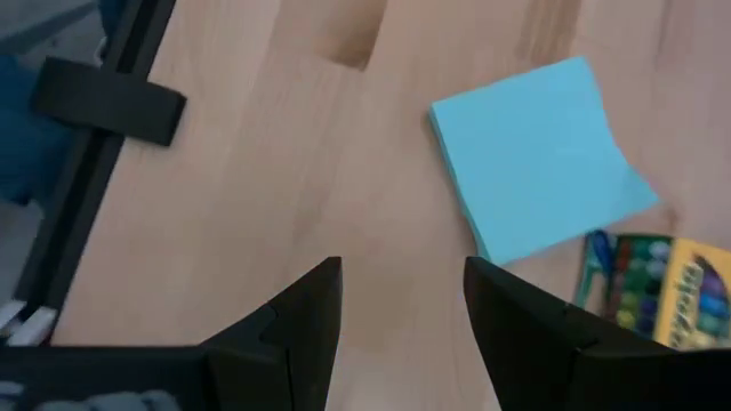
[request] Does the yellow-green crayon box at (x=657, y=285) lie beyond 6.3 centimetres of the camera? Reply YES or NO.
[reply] YES
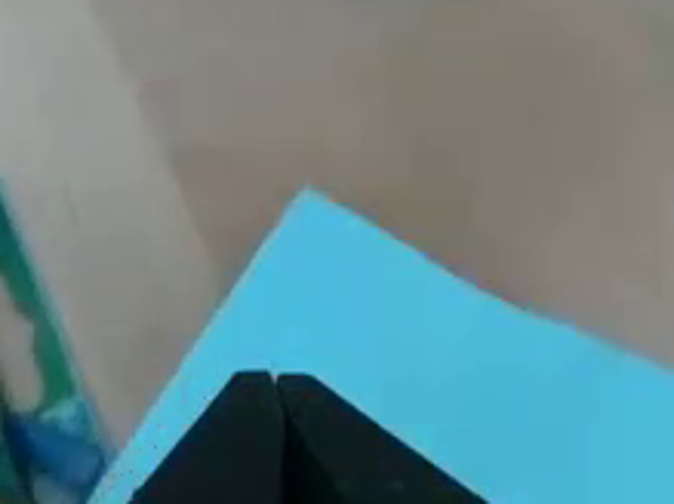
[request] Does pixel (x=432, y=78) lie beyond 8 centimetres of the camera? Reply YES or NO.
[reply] YES
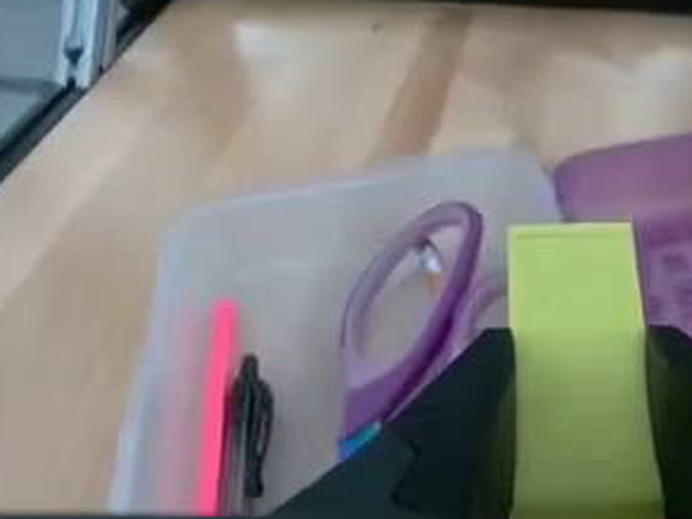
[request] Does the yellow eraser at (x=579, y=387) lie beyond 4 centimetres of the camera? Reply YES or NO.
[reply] YES
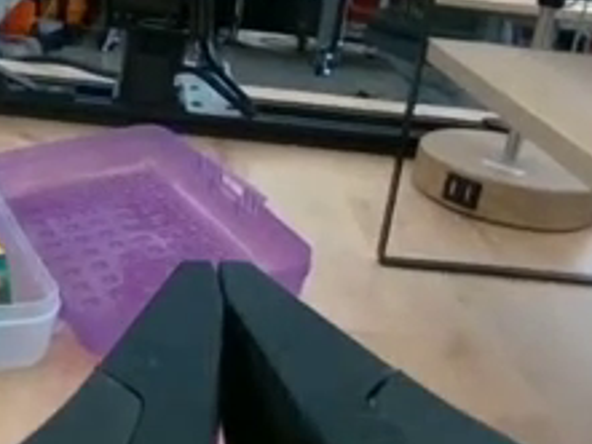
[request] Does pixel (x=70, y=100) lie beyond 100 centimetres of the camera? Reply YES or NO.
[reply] NO
